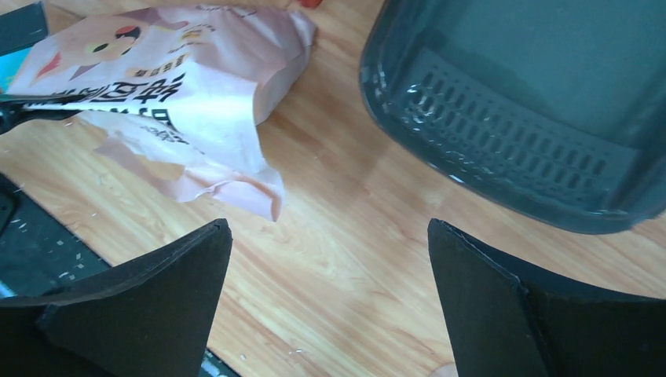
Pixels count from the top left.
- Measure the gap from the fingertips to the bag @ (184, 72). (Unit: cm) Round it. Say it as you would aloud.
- thirteen centimetres
